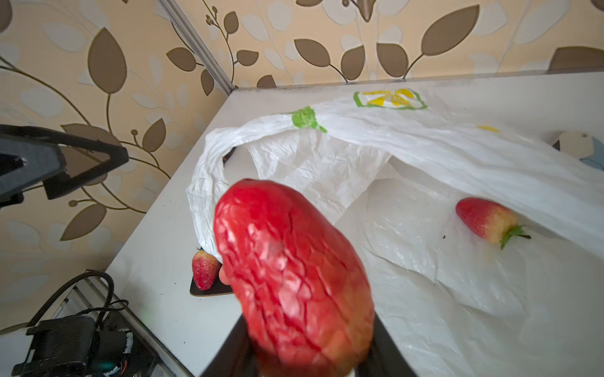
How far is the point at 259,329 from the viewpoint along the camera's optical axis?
6.5 cm

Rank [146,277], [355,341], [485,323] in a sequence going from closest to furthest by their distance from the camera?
1. [355,341]
2. [485,323]
3. [146,277]

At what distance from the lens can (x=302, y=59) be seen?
64.6cm

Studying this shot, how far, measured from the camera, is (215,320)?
40.5 cm

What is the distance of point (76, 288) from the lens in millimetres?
587

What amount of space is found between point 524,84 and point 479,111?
0.098 metres

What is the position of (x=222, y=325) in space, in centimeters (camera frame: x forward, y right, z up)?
(39.5, -16.1, -25.0)

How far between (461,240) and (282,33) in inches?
25.03

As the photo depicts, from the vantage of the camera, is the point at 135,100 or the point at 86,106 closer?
the point at 86,106

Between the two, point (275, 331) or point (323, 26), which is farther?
point (323, 26)

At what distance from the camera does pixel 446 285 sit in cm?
30.7

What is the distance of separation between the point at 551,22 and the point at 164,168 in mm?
1034

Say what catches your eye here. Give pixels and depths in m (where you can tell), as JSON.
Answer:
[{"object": "white plastic bag", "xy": [425, 156]}, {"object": "large red strawberry", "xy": [294, 270], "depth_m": 0.064}]

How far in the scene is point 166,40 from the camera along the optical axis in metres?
0.688

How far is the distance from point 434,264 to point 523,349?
0.390ft

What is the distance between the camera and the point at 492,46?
44.0 cm

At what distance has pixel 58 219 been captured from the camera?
0.545 metres

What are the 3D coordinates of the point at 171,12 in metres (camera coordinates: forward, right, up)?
(0.672, -0.434, 0.510)
